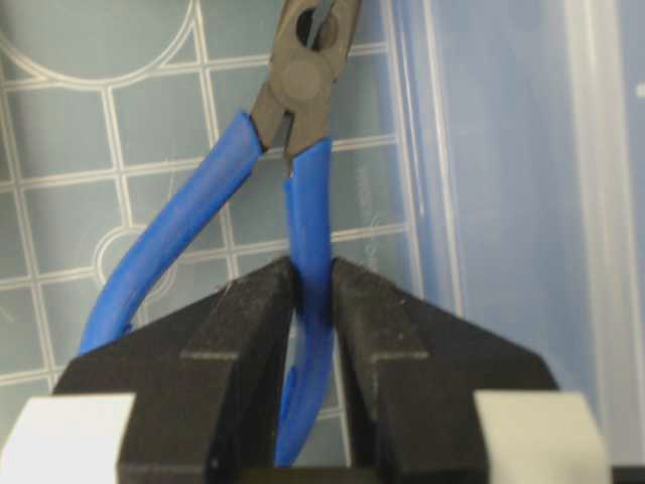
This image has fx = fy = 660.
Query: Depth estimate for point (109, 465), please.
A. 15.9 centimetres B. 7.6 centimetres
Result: B.
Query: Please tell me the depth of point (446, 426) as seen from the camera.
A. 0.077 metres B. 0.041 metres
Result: A.
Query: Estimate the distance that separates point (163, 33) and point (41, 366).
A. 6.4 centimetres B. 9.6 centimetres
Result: B.
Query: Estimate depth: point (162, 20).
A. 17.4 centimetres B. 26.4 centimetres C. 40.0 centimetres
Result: A.
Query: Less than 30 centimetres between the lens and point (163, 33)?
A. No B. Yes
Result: B.
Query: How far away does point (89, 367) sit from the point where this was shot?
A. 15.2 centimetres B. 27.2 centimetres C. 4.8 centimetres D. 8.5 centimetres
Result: D.
